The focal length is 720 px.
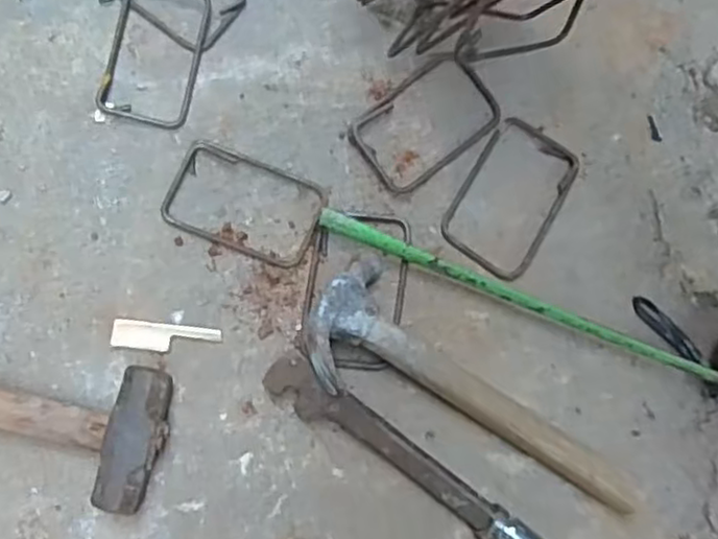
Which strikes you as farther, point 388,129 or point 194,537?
point 388,129

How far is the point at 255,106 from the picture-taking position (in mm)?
560

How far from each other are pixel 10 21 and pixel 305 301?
33.5 cm

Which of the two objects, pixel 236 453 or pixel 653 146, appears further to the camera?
pixel 653 146

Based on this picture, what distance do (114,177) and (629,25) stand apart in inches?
17.35

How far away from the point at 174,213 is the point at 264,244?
0.074 m

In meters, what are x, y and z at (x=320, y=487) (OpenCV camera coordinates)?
(-0.029, 0.152, 0.524)

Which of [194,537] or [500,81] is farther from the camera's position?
[500,81]

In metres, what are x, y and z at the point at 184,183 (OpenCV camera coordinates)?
(-0.136, -0.067, 0.547)

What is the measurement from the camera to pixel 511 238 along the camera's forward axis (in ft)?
1.870

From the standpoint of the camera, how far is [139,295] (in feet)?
1.746

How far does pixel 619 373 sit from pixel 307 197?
26.3cm

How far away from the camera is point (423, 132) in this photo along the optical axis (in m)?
0.574

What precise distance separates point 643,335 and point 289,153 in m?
0.295

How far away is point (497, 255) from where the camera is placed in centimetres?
56.6

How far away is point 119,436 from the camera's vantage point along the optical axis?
1.584 feet

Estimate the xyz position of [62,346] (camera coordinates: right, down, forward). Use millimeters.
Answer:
(-222, 58, 521)

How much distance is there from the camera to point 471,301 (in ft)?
1.842

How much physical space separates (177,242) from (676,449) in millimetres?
390

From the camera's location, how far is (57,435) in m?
0.489

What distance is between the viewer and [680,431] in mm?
567
